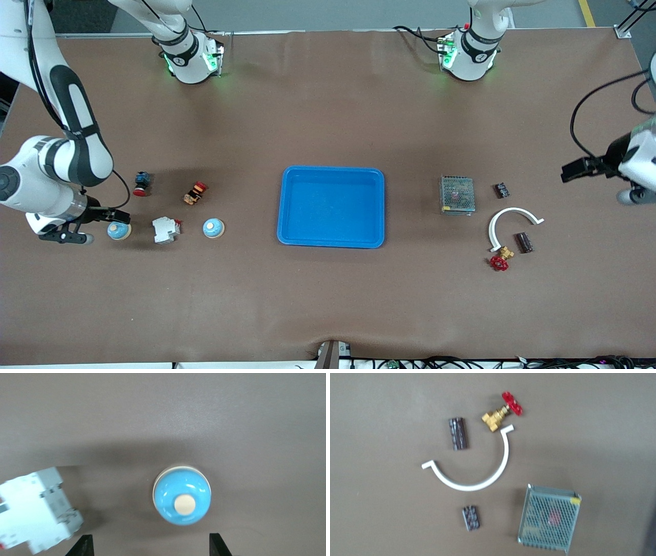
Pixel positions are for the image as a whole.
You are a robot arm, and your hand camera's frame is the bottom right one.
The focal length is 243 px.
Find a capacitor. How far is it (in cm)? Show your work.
Position in the image: (457, 434)
Edges: (455, 417), (460, 449)
Span in pixels = √((460 - 455)² + (449 - 417)²) = 32 px
Actual span ≈ 6.2 cm
Distance = focal length × actual span / span in pixels = 243 × 6.2 / 32 = 47.1 cm
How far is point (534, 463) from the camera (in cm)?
49.9
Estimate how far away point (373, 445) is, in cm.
51.2
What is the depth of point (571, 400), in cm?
46.9
